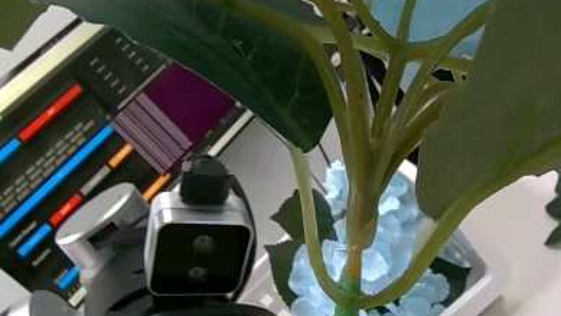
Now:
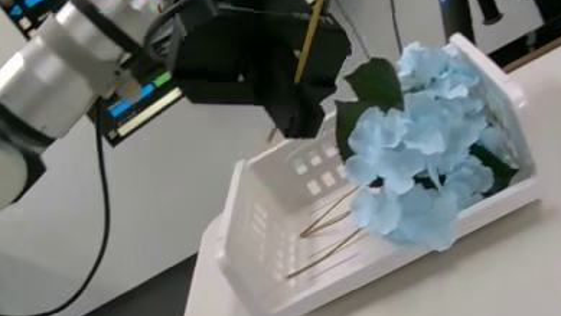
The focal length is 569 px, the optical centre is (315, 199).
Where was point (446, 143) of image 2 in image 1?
[389, 262]
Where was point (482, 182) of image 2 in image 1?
[438, 291]
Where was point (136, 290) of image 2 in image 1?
out of view
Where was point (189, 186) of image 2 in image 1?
out of view
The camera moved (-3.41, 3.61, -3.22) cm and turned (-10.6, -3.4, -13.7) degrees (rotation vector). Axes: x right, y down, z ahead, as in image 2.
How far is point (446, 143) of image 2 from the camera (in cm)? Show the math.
In image 1: (389, 262)
Lens distortion: small
Without the rotation = (389, 262) rotated by (10.6, 3.4, 13.7) degrees = (418, 177)
Parallax in y = 177 - 143 = 34 px
Pixels from centre = 177 - 199 = -22 px
Depth = (focal length * move down - pixels from centre * move ahead) / parallax = (569 * 3.61 - (-22) * (-3.22)) / 34 = (2054.09 - 70.84) / 34 = 1983.25 / 34 = 58.3 cm
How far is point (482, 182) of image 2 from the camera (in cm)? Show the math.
In image 1: (438, 291)
Lens distortion: small
Without the rotation = (438, 291) rotated by (10.6, 3.4, 13.7) degrees = (458, 217)
Parallax in y = 217 - 182 = 35 px
Pixels from centre = 217 - 199 = 18 px
Depth = (focal length * move down - pixels from centre * move ahead) / parallax = (569 * 3.61 - 18 * (-3.22)) / 35 = (2054.09 - (-57.96)) / 35 = 2112.05 / 35 = 60.3 cm
